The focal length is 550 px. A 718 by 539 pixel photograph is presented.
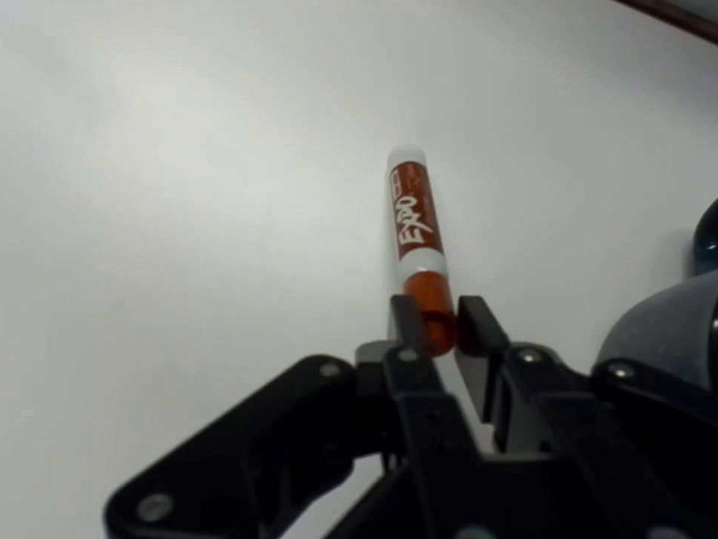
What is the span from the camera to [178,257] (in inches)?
9.95

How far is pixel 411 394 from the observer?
4.19 inches

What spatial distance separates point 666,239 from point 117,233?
0.254 metres

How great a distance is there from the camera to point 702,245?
240 mm

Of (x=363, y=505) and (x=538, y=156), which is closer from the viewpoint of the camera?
(x=363, y=505)

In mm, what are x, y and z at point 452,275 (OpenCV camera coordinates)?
(42, 3, 252)

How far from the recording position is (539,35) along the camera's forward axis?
285mm

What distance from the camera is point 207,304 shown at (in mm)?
247

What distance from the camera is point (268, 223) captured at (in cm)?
25.8

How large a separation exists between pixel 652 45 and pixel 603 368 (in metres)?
0.230

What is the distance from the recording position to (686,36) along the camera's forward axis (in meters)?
0.285

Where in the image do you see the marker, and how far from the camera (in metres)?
(416, 212), 0.213 metres

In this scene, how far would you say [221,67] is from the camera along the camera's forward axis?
279 mm

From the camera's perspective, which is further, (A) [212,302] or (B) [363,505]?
(A) [212,302]

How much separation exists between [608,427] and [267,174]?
202mm

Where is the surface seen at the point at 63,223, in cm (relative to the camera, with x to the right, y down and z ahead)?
(-14.1, -2.2, 25.6)

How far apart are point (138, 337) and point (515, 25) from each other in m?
0.242

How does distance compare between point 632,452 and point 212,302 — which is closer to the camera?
point 632,452
